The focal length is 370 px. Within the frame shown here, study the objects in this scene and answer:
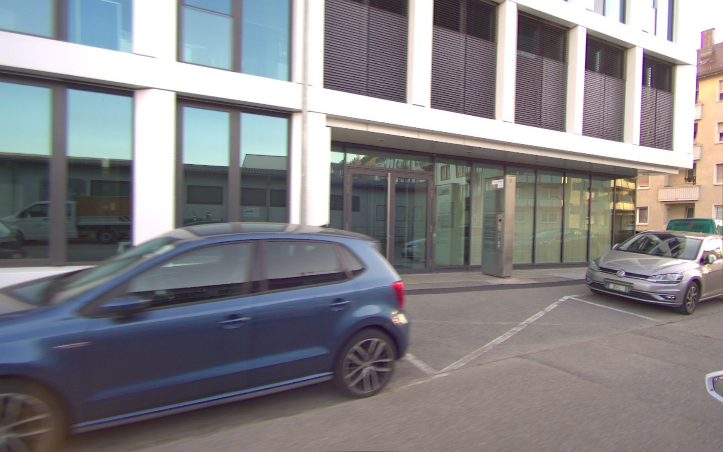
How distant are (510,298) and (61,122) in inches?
331

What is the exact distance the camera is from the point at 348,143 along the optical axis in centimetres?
928

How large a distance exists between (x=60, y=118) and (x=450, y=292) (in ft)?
24.3

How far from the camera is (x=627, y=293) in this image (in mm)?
7102

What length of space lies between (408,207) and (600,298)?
19.9 m

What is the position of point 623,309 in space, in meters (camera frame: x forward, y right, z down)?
(6.98, 4.87, 1.46)

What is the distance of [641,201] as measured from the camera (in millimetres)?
29623

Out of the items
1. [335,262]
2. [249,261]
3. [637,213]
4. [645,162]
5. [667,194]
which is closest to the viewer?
[249,261]

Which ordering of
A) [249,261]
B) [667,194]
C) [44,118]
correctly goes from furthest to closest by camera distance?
[667,194] → [44,118] → [249,261]

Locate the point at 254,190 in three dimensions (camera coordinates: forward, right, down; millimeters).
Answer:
(21671, -6409, -2126)

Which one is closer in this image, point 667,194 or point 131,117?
point 131,117

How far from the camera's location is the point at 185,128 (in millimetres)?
6657

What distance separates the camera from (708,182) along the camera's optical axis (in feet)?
85.3

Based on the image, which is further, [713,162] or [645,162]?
[713,162]

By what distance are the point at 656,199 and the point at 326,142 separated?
31.5 meters

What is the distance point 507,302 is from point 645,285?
8.39 feet

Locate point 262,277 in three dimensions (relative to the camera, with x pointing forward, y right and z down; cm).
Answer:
(289, -79, 36)

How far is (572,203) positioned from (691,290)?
43.3 metres

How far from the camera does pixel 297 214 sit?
737 cm

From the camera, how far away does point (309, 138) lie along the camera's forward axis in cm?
728

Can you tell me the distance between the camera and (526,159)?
454 inches

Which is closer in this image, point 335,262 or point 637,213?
point 335,262

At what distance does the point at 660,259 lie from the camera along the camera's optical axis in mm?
7188
